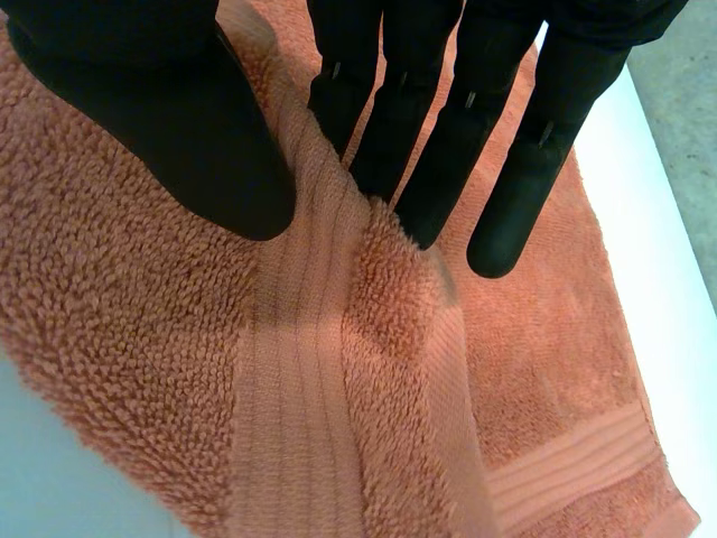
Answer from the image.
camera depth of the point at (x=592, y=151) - 352 millimetres
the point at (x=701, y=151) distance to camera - 462 millimetres
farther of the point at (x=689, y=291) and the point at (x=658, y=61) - the point at (x=658, y=61)
